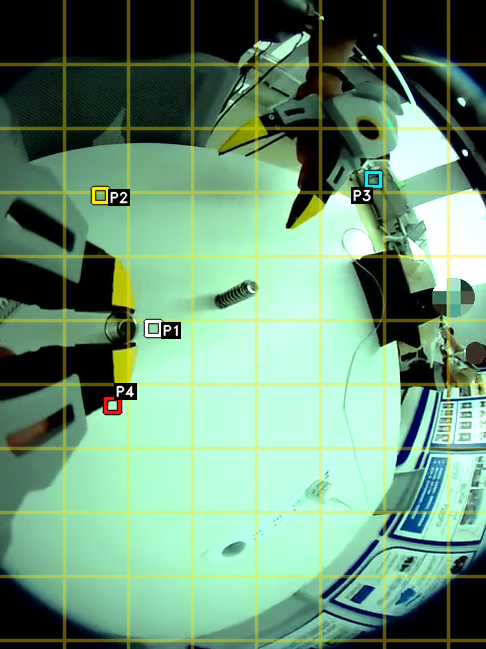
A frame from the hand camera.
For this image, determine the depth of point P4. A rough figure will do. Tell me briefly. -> In this image, the depth of point P4 is roughly 158 mm.
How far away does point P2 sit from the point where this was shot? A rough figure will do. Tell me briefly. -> The camera sees point P2 at a depth of 163 mm.
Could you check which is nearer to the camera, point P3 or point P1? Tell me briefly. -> Of point P3 and point P1, the lower depth value goes to point P1.
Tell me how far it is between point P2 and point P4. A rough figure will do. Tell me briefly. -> distance from point P2 to point P4 is roughly 215 mm
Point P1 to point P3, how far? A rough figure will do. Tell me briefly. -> A straight line from point P1 to point P3 would be 4857 mm long.
